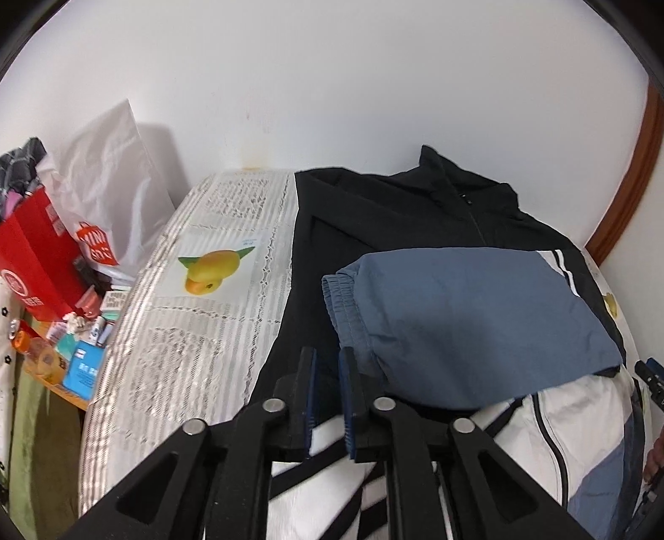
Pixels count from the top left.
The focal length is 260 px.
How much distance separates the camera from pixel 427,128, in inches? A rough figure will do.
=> Close to 13 in.
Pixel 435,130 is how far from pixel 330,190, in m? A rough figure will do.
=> It's about 0.22 m.
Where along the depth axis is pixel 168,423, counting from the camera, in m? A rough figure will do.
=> It's about 0.14 m away.
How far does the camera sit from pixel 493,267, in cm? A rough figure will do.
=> 27 cm or so.
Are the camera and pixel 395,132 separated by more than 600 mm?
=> no
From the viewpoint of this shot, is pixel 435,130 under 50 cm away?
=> yes
